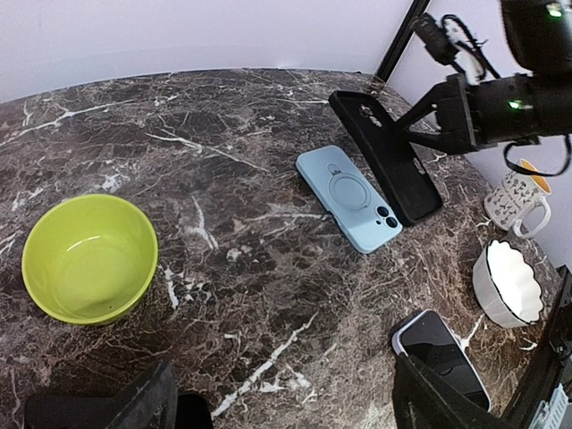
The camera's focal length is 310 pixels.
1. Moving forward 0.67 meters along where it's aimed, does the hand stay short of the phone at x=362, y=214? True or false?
False.
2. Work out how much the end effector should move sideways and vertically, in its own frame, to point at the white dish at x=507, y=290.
Right: 0.346 meters; down: 0.167 meters.
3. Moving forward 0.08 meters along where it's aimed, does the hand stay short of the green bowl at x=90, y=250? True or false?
True.
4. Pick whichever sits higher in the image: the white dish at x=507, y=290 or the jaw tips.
The white dish at x=507, y=290.
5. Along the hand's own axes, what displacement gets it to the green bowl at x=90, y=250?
Left: 0.170 meters; down: 0.037 meters; forward: 0.140 meters.
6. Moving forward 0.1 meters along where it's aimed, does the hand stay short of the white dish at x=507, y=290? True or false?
True.
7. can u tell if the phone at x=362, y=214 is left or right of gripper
Right!
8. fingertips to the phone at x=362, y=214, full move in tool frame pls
Right: 0.096 meters; down: 0.057 meters; forward: 0.268 meters.
